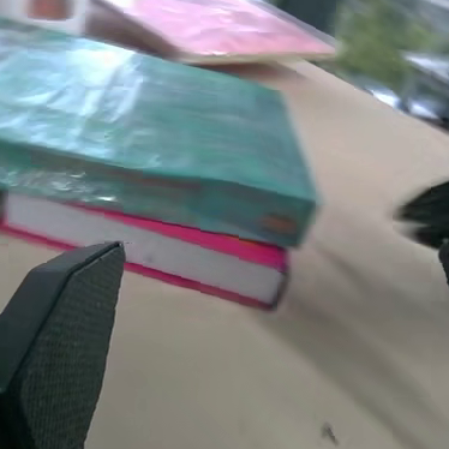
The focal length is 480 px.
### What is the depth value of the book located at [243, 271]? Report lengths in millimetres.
approx. 239 millimetres

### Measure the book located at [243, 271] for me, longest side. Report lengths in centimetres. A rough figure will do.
approx. 14 centimetres

